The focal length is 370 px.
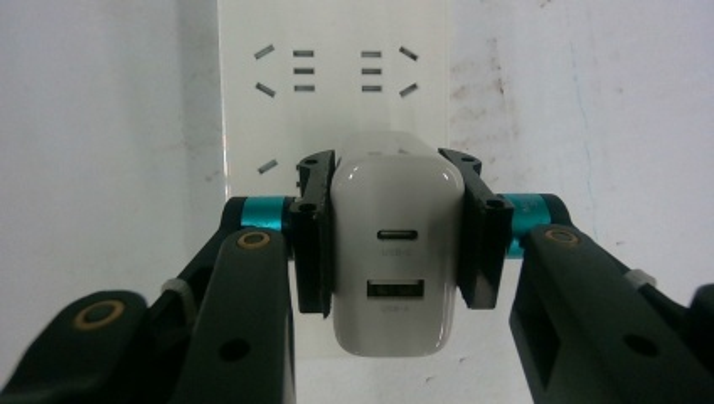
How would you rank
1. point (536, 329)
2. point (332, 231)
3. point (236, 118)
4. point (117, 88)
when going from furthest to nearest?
point (117, 88) → point (236, 118) → point (332, 231) → point (536, 329)

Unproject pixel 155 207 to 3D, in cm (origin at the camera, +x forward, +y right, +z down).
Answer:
(16.3, -9.0, 0.3)

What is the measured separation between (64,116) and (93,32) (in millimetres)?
38

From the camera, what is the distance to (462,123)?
0.565 feet

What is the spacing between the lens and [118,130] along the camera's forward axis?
15.9cm

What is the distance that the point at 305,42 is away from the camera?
0.14m

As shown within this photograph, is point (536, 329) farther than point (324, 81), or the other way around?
point (324, 81)

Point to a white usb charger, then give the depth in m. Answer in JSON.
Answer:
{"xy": [396, 253], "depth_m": 0.094}

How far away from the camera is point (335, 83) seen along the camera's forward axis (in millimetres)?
137

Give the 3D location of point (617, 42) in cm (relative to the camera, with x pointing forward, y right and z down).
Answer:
(17.6, 12.7, -7.7)

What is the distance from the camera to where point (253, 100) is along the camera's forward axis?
5.32 inches

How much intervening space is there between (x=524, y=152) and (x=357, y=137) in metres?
0.10

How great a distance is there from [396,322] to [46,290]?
0.528ft

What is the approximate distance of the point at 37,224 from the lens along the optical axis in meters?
0.16

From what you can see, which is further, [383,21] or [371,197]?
[383,21]

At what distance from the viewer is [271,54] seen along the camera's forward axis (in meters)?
0.13

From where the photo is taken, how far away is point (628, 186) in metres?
0.18

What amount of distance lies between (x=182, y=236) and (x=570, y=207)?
185mm
